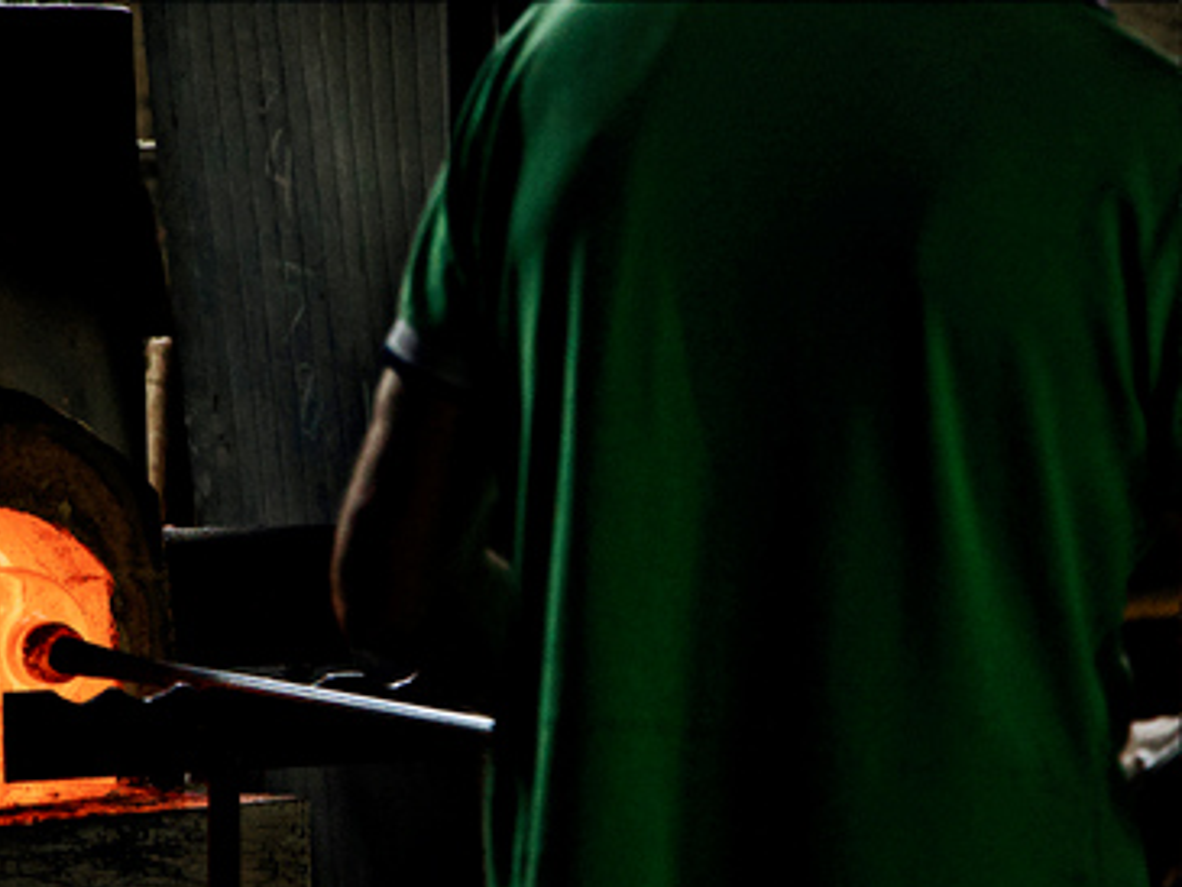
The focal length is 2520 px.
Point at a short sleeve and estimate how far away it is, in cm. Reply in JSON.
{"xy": [454, 250], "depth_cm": 161.1}
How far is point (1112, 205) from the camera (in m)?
1.555
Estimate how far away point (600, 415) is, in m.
1.558
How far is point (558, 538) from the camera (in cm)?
157.4
